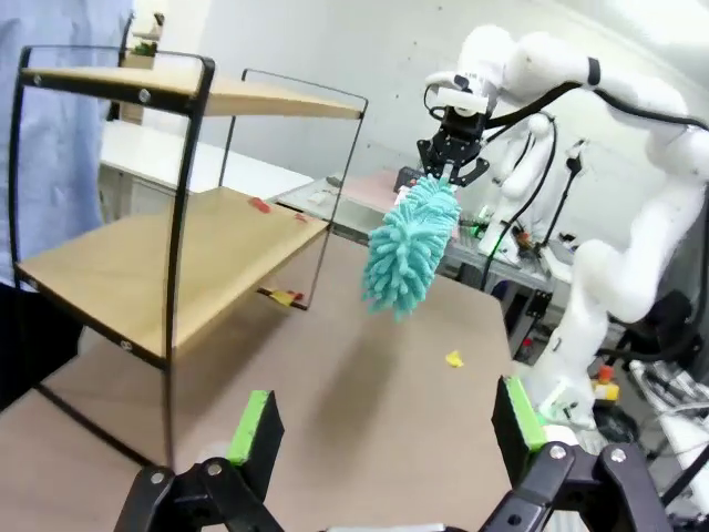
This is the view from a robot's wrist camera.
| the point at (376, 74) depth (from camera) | 3.21 meters |
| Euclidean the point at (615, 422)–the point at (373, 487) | 0.80 meters |
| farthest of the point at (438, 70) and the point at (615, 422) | The point at (438, 70) |
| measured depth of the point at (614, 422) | 0.83 meters |
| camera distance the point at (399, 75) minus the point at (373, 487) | 2.77 meters |
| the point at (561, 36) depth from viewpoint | 2.66 meters |
